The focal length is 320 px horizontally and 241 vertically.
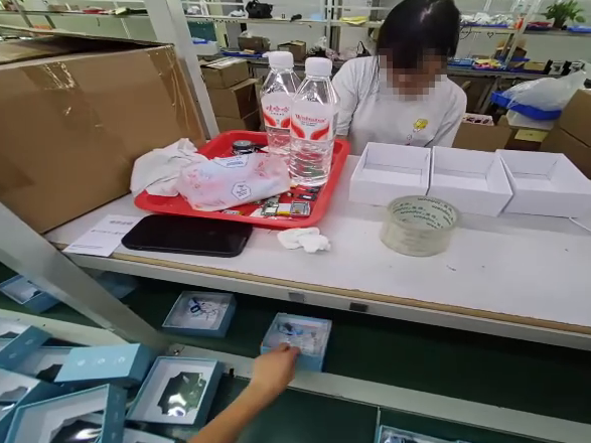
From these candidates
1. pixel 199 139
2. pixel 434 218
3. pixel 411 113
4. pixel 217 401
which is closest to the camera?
pixel 434 218

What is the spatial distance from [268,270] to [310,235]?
0.249 feet

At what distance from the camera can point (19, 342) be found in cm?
71.0

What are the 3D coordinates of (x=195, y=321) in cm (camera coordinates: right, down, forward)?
(-24.9, 33.2, 82.2)

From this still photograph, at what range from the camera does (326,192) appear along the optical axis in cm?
48.1

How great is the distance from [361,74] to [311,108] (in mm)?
613

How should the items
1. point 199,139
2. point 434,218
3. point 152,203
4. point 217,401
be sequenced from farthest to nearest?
point 217,401
point 199,139
point 152,203
point 434,218

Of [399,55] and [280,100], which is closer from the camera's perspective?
[280,100]

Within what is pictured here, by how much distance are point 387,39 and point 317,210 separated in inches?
23.97

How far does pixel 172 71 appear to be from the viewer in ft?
1.612

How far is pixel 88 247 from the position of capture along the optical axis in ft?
1.403

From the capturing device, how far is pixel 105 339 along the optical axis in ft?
2.797

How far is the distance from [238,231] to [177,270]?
9.8 centimetres

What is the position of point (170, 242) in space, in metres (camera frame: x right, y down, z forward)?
(-0.169, 0.039, 0.451)

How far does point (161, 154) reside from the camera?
501 mm

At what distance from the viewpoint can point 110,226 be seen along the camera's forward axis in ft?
1.505

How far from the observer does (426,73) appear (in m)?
0.752

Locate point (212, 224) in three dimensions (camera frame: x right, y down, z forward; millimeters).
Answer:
(-112, 5, 448)

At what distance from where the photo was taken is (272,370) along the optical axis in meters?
0.532

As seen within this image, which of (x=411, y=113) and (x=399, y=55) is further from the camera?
(x=411, y=113)

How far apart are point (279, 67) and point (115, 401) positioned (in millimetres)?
775

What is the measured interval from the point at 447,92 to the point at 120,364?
46.98 inches
